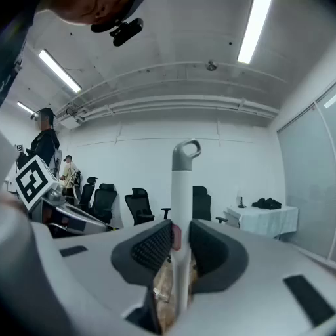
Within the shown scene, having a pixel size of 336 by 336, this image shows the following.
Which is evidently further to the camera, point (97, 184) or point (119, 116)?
point (119, 116)

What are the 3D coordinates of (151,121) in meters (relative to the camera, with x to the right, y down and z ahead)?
(-0.419, -1.121, 2.263)

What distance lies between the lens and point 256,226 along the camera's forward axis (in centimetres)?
89.6

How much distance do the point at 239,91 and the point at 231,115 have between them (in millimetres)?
608

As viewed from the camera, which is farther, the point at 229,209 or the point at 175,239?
the point at 229,209

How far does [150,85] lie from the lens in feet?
5.80

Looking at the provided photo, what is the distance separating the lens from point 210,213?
151.7 centimetres

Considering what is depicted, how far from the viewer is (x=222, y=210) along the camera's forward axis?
156.7 cm

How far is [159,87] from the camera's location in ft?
6.02

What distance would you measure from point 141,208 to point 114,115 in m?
2.63

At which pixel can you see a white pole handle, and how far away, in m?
(180, 191), 0.096 m

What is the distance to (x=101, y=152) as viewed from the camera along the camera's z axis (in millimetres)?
2368

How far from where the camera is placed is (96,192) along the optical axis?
6.300ft

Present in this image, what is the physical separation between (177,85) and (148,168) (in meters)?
1.88

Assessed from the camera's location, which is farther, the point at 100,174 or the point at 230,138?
the point at 100,174

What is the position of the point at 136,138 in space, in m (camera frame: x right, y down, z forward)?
(-0.742, -0.670, 2.227)

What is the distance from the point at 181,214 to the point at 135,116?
282.0 cm

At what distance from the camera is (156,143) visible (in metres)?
2.10
